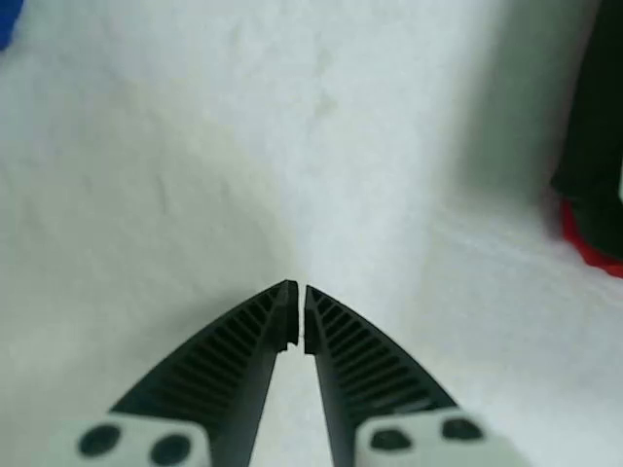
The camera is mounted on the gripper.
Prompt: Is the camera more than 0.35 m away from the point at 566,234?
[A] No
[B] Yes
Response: A

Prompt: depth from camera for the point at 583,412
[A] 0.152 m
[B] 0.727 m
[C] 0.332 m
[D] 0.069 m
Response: A

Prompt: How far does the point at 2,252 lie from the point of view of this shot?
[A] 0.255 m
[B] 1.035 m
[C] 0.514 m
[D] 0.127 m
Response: D

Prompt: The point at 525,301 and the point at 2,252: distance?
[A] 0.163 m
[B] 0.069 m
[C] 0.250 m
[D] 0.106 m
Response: A

